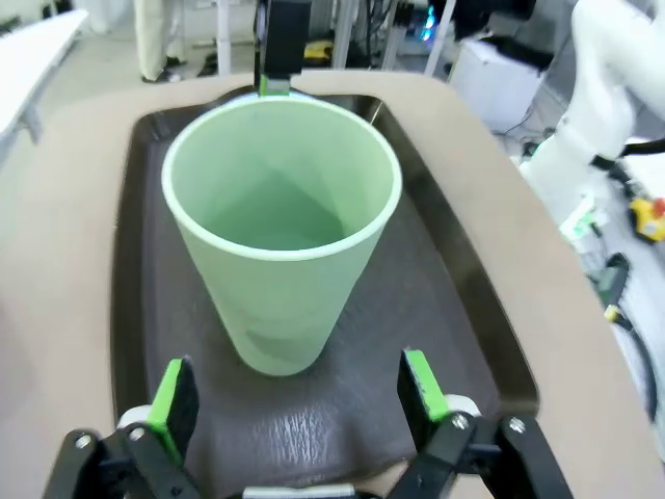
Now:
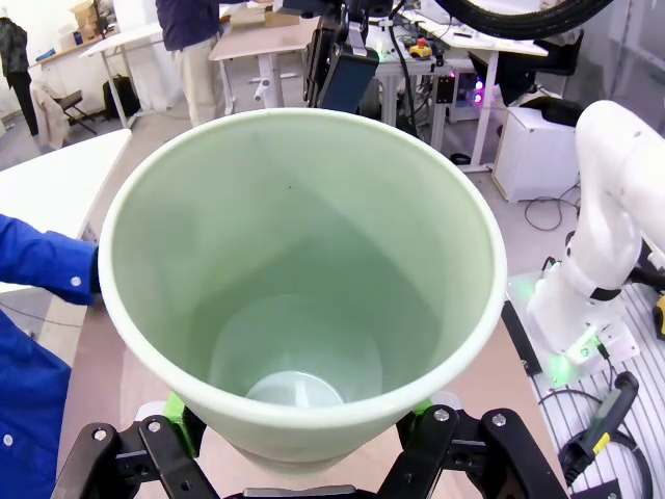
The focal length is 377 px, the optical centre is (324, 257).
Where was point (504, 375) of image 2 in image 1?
[531, 213]
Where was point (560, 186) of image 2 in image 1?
[508, 121]
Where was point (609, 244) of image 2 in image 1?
[608, 110]
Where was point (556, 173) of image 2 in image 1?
[506, 107]
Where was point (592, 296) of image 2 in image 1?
[591, 163]
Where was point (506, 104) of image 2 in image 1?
[458, 40]
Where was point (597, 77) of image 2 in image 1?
[549, 32]
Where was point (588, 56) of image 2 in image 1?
[542, 10]
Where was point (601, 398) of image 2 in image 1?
[594, 278]
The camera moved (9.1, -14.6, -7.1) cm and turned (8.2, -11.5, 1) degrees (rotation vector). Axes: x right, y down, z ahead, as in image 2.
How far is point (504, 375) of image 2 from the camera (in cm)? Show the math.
In image 1: (531, 213)
Lens distortion: too large to triangulate
Estimated depth: about 40.5 cm
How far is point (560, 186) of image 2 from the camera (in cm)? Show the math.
In image 1: (508, 121)
Lens distortion: too large to triangulate
Estimated depth: about 190.1 cm
